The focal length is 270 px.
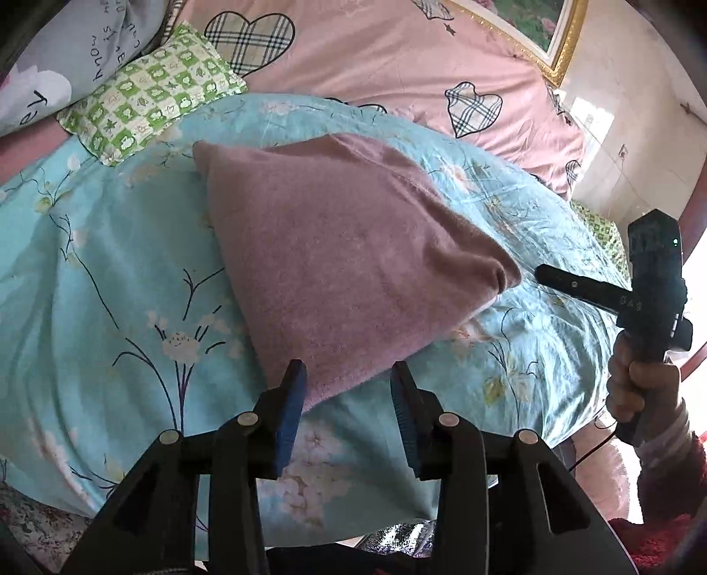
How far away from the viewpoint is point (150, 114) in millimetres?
304

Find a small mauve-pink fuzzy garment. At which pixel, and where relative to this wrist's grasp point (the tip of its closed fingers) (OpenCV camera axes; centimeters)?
(340, 261), offset (-0.5, -6.0, 5.5)

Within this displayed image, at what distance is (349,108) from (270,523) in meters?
0.70

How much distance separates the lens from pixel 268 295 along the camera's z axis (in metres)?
0.16

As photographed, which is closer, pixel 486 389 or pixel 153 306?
pixel 153 306

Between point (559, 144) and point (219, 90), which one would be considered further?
point (559, 144)

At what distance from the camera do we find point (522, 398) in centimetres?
20.9

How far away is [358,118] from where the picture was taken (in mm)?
499

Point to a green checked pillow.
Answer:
[154, 92]

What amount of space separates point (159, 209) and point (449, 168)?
538 millimetres

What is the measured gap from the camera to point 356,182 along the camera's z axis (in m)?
0.24

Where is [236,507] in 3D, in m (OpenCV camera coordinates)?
(-0.025, 0.047, 0.044)

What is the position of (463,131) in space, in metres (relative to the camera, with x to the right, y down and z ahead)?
(0.342, -0.493, 0.650)

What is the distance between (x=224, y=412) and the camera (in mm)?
138

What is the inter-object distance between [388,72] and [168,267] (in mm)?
601

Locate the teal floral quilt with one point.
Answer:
(110,274)

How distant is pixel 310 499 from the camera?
13.5 cm

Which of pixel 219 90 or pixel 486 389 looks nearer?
pixel 486 389

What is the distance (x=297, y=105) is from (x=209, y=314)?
50.7 centimetres

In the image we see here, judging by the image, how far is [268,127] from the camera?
1.302 ft

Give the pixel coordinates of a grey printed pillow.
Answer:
[74,48]
